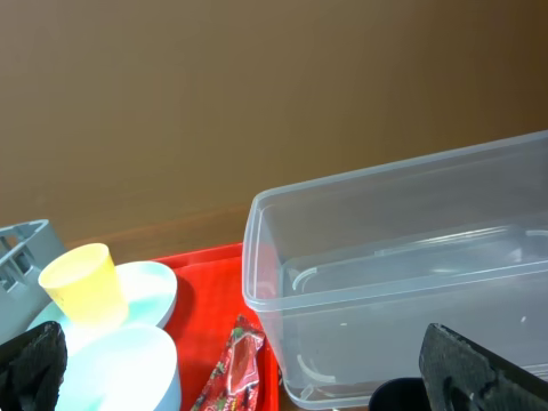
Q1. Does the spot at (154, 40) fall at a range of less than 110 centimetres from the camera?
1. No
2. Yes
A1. 2.

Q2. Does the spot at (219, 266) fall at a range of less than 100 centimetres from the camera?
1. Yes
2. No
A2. 1.

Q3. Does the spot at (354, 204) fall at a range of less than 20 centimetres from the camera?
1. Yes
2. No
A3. 2.

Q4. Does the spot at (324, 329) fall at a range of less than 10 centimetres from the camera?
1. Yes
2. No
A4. 2.

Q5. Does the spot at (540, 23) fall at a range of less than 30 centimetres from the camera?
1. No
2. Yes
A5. 1.

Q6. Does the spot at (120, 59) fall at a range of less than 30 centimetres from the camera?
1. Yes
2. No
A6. 2.

